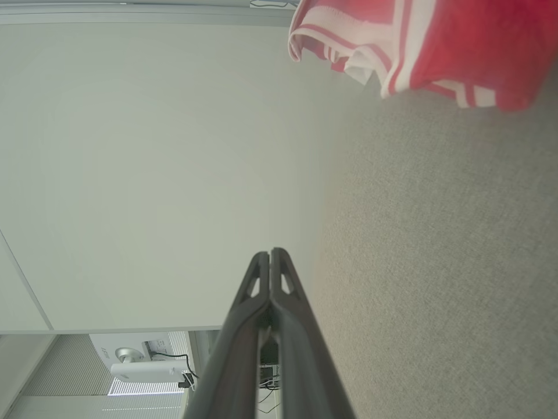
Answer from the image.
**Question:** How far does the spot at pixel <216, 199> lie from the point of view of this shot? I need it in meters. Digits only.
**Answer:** 0.840

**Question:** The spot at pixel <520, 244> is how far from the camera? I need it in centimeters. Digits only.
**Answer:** 14.3

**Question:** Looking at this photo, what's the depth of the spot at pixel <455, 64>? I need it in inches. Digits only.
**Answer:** 4.2

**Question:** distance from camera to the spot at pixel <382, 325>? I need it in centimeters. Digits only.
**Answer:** 26.3

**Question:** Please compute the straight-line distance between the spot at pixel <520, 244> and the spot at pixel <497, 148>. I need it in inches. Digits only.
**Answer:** 2.0

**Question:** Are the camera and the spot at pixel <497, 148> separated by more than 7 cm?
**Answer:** Yes

